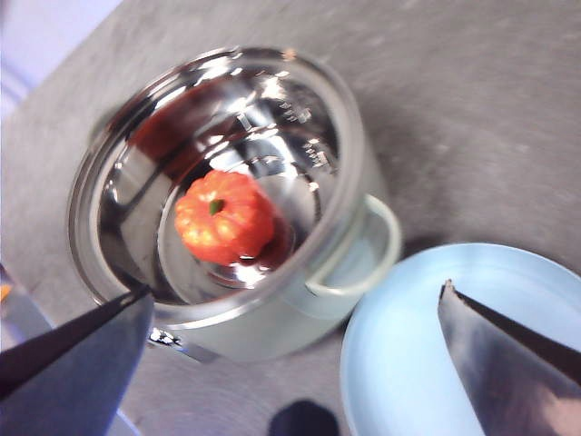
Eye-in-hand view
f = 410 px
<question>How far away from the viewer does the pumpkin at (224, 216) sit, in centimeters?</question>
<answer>roughly 31.6 centimeters</answer>
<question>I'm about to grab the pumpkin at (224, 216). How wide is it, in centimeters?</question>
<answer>roughly 7.3 centimeters</answer>
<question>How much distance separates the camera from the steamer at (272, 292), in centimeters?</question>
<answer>roughly 23.9 centimeters</answer>
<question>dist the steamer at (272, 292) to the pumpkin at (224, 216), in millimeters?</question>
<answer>roughly 98 millimeters</answer>
